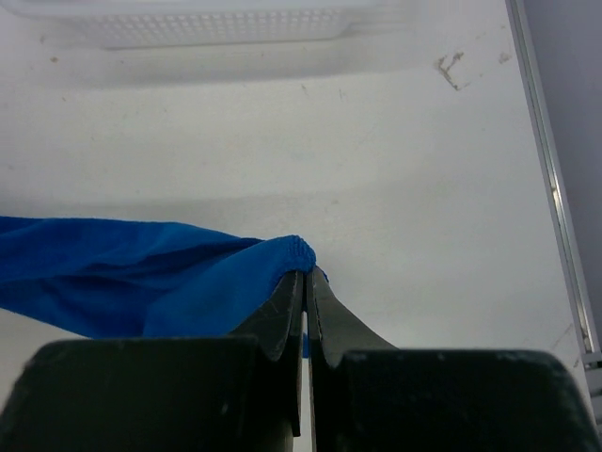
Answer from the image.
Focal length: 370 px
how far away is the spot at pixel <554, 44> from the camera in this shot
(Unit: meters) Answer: Roughly 0.453 m
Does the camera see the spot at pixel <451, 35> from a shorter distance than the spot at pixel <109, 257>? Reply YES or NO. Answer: NO
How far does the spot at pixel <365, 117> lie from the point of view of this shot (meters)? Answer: Roughly 0.417 m
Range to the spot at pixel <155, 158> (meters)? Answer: Roughly 0.392 m
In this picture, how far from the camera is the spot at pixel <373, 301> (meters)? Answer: Roughly 0.393 m
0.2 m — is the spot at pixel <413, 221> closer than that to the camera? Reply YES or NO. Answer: NO
